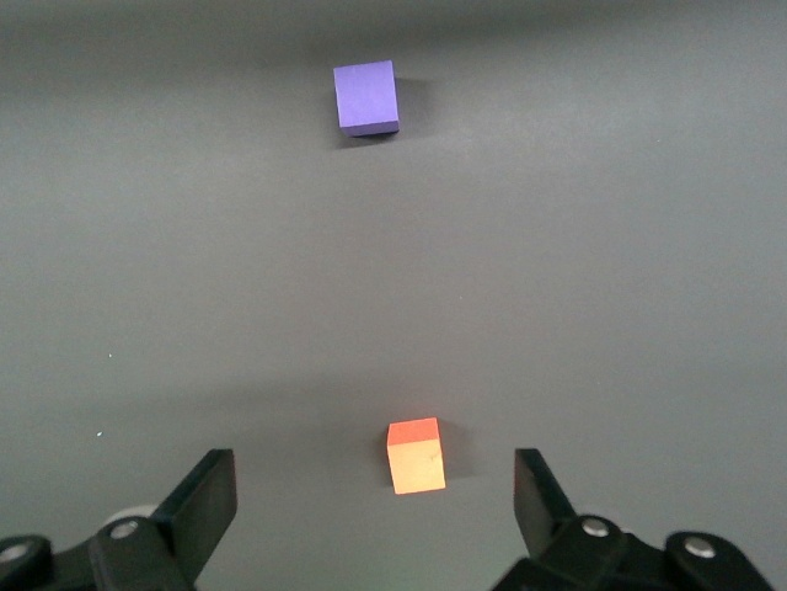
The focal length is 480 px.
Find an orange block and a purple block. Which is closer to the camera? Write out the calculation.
Orange block: at (417, 454), depth ~ 55.7 cm
Purple block: at (367, 97), depth ~ 50.0 cm
Compare the depths: 50.0 < 55.7
Closer to the camera: purple block
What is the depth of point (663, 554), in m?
0.10
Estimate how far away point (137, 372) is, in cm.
61.1
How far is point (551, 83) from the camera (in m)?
0.54
